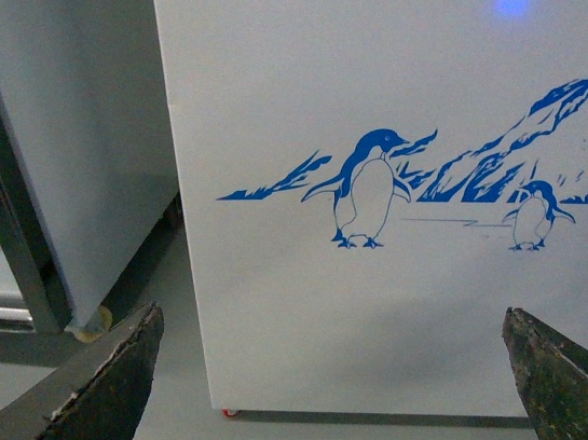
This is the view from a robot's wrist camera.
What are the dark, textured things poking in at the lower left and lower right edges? Probably the gripper's fingers.
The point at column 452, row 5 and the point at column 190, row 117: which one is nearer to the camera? point at column 452, row 5
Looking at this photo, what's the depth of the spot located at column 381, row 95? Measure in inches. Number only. 13.1
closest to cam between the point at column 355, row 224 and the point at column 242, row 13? point at column 242, row 13
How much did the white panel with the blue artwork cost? Can't tell from the photo.
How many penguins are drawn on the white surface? Two penguins.
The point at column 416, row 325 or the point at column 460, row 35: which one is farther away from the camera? point at column 416, row 325
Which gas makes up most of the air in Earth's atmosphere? Nitrogen.
